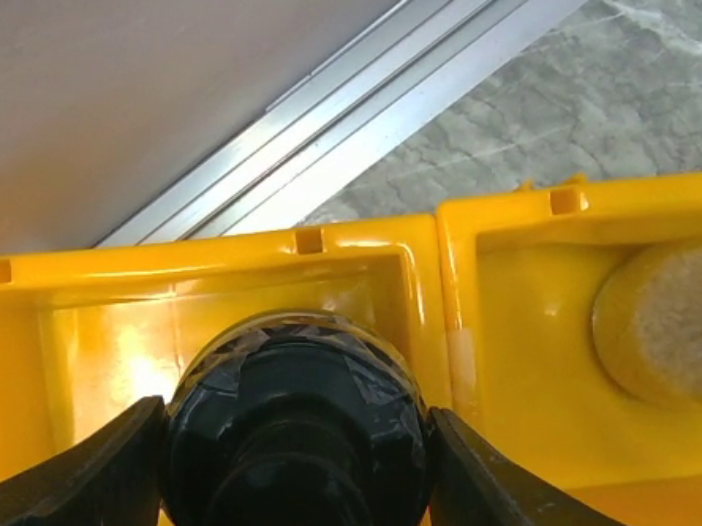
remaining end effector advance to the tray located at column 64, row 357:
7.3 cm
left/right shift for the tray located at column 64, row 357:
Left 10.3 cm
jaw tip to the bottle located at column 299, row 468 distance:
5.4 cm
